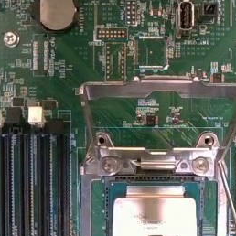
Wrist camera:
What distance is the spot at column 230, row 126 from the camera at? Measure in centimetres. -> 18.3
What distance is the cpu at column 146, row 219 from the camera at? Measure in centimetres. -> 18.0
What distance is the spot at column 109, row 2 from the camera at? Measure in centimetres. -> 19.1
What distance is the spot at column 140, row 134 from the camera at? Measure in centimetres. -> 18.9
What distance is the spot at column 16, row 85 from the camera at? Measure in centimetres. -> 19.3
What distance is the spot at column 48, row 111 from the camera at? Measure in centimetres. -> 19.1
